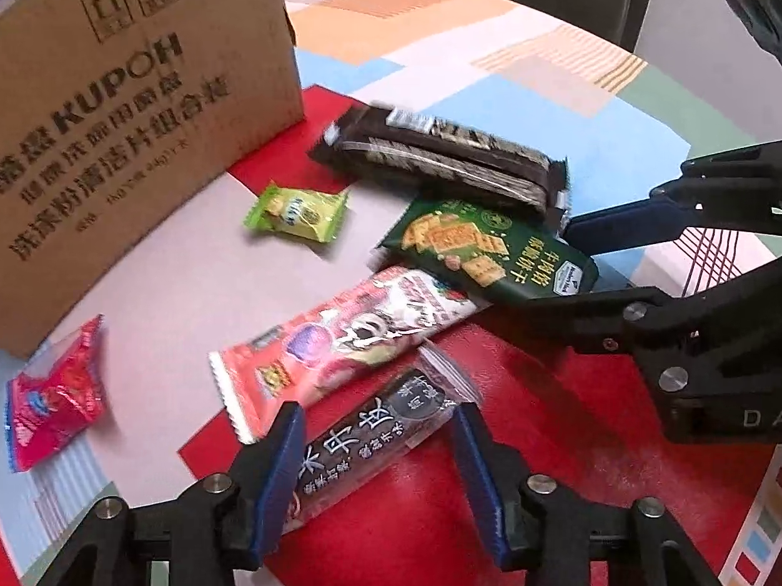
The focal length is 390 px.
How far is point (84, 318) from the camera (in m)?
0.16
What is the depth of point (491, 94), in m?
0.23
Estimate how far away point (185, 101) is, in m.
0.15
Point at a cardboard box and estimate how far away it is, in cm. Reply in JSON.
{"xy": [145, 66], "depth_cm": 11.6}
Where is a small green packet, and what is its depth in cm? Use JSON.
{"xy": [492, 254], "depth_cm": 14.3}
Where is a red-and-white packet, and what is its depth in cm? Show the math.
Position in the image: (297, 362)
Opposite edges: (224, 401), (455, 289)
Apparent span = sqrt((455 - 224)**2 + (401 - 289)**2) = 257 px
True span ~ 9.7 cm
Depth = focal length * true span / apparent span = 390 * 9.7 / 257 = 14.7 cm
